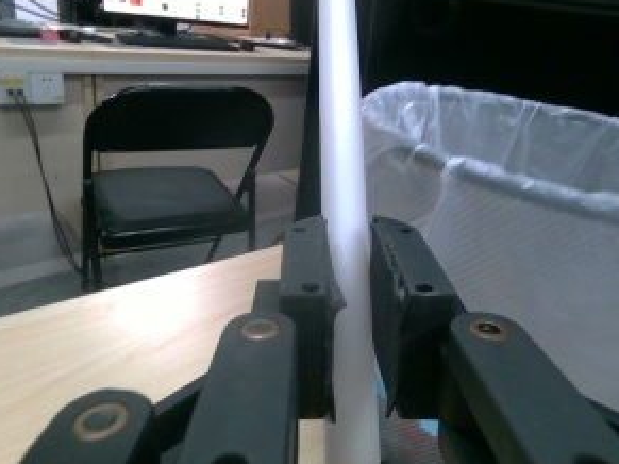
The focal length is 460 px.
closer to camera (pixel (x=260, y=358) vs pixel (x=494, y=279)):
Pixel (x=260, y=358)
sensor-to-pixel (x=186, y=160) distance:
166.4 cm
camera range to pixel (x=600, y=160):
35.2 cm
